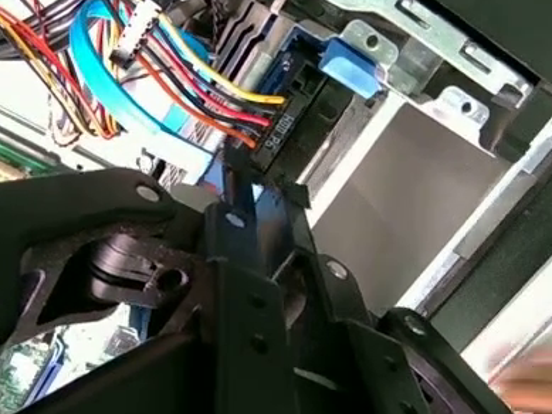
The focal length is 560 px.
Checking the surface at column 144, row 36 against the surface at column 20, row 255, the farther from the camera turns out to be the surface at column 144, row 36.
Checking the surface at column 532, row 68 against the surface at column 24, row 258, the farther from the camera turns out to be the surface at column 532, row 68.
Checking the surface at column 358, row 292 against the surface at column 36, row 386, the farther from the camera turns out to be the surface at column 36, row 386.
